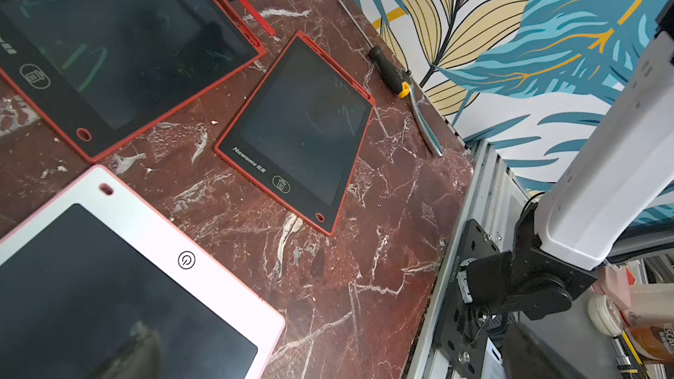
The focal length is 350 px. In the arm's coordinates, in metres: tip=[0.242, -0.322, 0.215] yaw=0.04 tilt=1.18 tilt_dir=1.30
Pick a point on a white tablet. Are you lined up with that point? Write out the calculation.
White tablet: at (93, 340)
Going straight down, the gripper lands at: (151, 374)
Error right in the picture ≈ -0.038 m
Error up in the picture ≈ 0.017 m
Picture right, in the arm's axes = (cos(yaw), sin(yaw)) = (cos(0.04), sin(0.04)) = (0.999, 0.040)
Picture up, in the arm's axes = (-sin(yaw), cos(yaw)) = (-0.040, 0.999)
Move = error right × picture right + error up × picture up = -0.038 × (0.999, 0.040) + 0.017 × (-0.040, 0.999) = (-0.039, 0.015) m
New position = tip + move = (0.242, -0.322) + (-0.039, 0.015) = (0.203, -0.307) m
Distance to move = √((-0.039)² + 0.015²) = 0.042 m
Lined up (within 0.02 m)? 0.042 ≥ 0.02, so no
